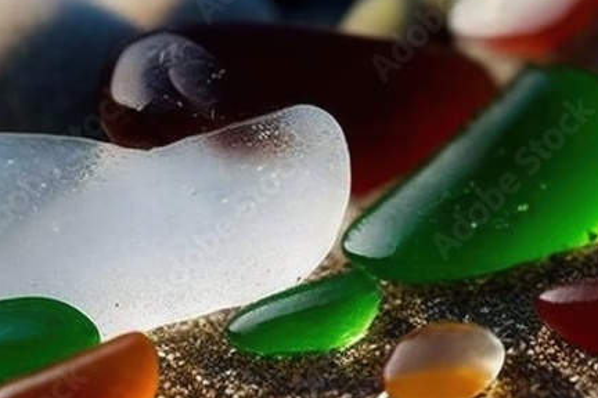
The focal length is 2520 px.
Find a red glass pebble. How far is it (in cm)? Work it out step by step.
Location: (291, 75)
Edge pixels: (108, 80), (490, 100)
Apparent size = √((490 - 108)² + (100 - 80)²) = 383 px
True size ≈ 3.6 cm
Distance from the camera = focal length × true size / apparent size = 2520 × 3.6 / 383 = 23.7 cm
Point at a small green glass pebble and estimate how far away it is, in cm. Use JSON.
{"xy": [515, 183], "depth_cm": 22.5}
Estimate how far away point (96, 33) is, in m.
0.251
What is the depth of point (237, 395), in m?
0.210
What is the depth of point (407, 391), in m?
0.204
